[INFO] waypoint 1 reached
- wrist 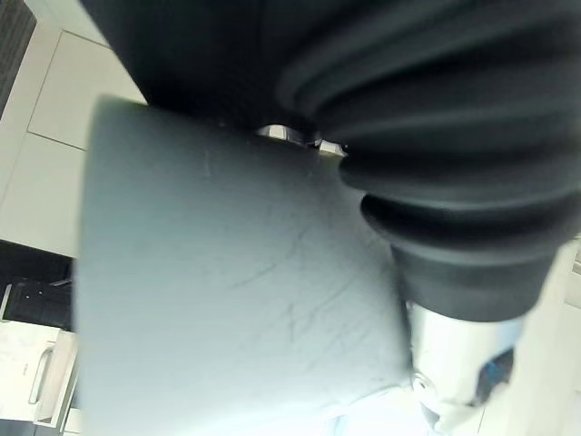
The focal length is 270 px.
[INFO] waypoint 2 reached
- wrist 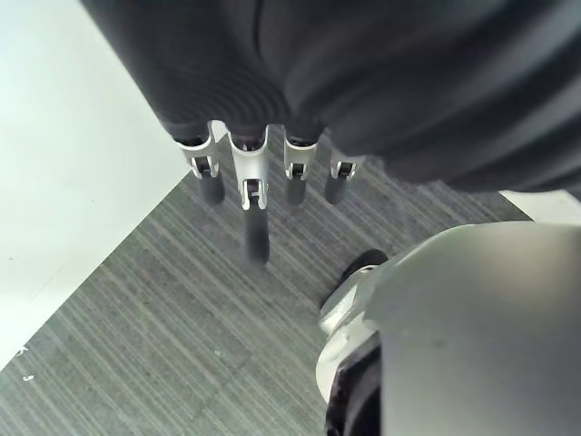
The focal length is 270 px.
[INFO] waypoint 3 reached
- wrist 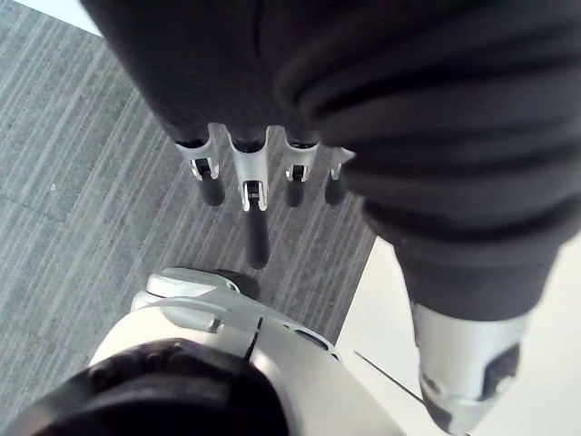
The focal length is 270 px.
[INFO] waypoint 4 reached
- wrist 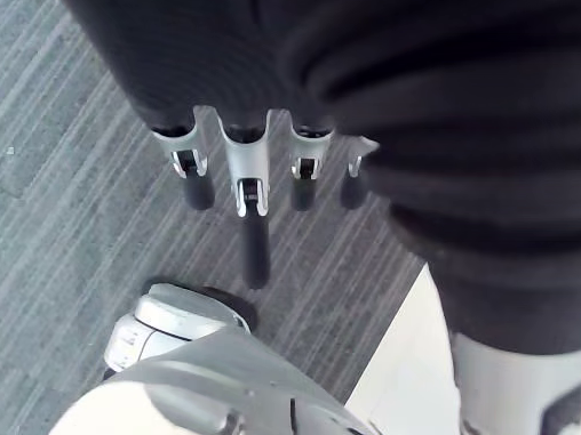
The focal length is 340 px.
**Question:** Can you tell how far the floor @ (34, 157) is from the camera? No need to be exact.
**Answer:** Around 57 centimetres.

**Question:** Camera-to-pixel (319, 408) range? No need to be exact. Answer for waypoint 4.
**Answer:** Around 13 centimetres.

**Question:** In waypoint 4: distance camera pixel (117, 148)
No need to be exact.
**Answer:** Around 58 centimetres.

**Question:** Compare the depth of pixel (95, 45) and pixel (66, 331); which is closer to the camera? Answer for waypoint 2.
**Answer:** Pixel (95, 45).

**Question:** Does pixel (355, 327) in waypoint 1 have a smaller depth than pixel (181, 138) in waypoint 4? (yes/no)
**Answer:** Yes.

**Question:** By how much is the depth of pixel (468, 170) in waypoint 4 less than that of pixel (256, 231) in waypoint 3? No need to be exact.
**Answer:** 15 centimetres.

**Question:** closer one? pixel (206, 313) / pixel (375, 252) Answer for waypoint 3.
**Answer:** Pixel (206, 313).

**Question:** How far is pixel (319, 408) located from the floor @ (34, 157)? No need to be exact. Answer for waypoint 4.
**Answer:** Around 62 centimetres.

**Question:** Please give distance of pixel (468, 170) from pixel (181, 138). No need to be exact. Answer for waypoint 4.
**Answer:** Around 12 centimetres.

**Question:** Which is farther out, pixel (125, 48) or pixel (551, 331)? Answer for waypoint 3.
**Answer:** Pixel (551, 331).

